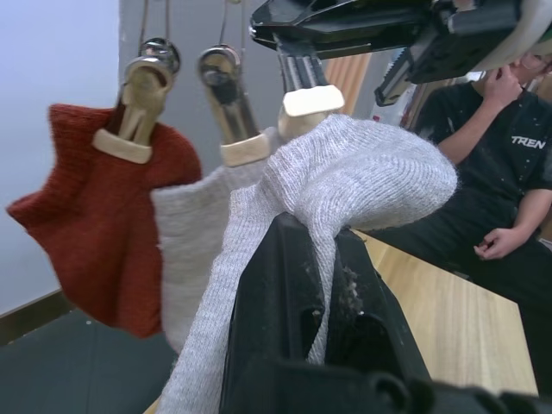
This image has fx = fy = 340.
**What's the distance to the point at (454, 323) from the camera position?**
0.434 metres

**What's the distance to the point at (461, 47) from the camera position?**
0.124 metres

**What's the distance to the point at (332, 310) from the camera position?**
0.067 metres

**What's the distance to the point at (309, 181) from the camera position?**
0.096 metres

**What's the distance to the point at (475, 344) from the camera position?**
0.400 metres

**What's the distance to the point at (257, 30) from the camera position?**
0.132 metres

